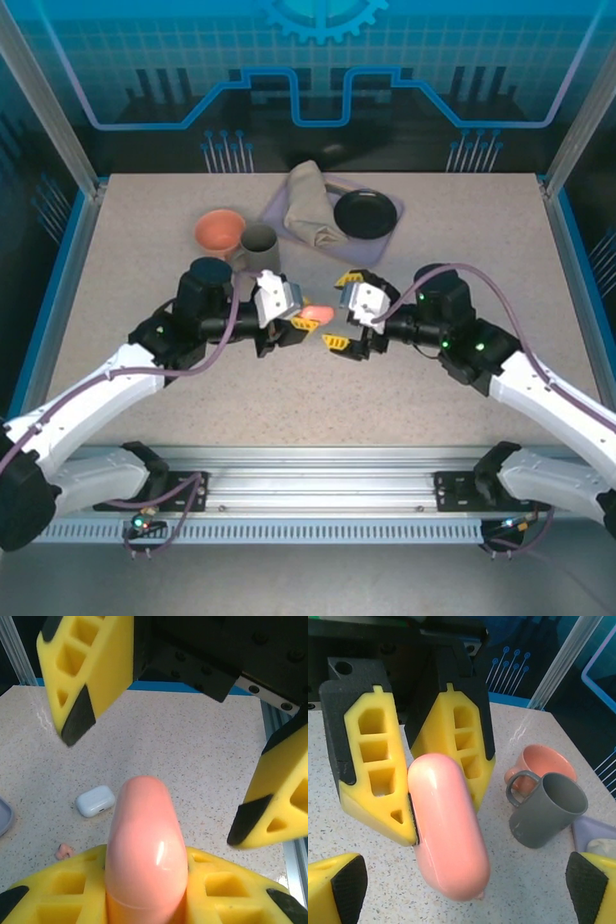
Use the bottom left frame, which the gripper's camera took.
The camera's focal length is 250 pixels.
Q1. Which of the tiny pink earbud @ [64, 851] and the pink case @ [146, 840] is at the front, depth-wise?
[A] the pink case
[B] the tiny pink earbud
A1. A

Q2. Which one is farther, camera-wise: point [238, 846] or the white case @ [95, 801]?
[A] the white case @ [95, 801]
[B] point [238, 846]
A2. A

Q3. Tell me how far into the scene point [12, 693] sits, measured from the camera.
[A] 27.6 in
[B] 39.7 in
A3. A

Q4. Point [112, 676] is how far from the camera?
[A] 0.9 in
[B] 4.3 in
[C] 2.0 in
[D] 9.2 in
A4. B

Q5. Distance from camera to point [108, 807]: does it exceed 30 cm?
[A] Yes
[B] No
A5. A

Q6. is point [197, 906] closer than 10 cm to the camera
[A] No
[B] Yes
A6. B

